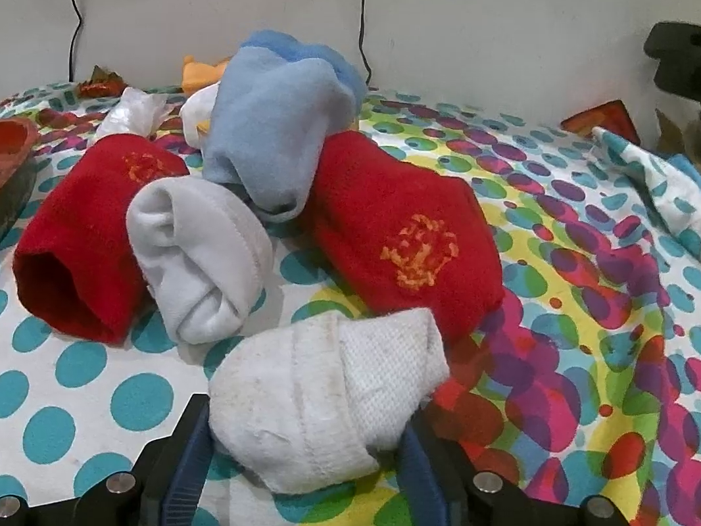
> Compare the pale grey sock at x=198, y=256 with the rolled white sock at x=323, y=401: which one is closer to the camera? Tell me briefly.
I'd say the rolled white sock.
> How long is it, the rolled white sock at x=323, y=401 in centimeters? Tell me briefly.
Maybe 6.9 centimeters.
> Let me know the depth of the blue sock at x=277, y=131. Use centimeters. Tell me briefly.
About 14.4 centimeters.
